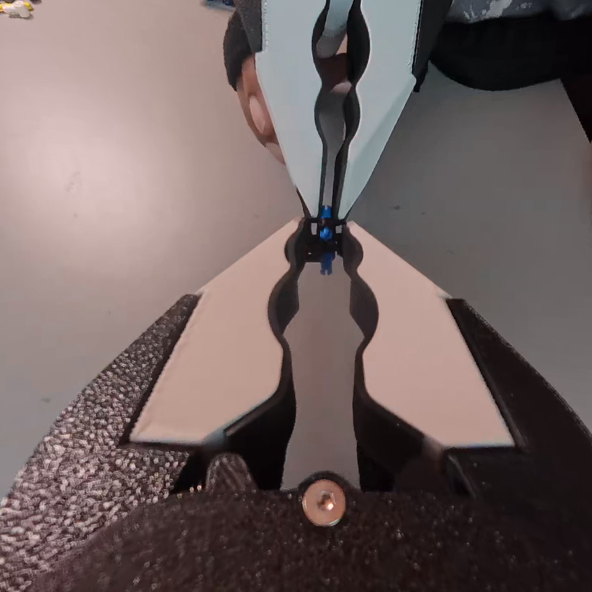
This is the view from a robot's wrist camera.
From the camera, how far is the spot at (61,171) in cm?

The camera is 23.1 cm from the spot at (61,171).

From the camera, how far is the grey table at (52,184) in cm?

The camera is 22.7 cm from the grey table at (52,184).

From the camera, how far is the spot at (251,116) in cm?

The camera is 17.3 cm from the spot at (251,116).

From the camera, how far is the spot at (311,106) in cm?

The camera is 13.4 cm from the spot at (311,106).

From the camera, how far is the spot at (534,258) in cm?

The camera is 20.7 cm from the spot at (534,258).

From the camera, how far is the spot at (313,201) in cm?

The camera is 14.2 cm from the spot at (313,201).

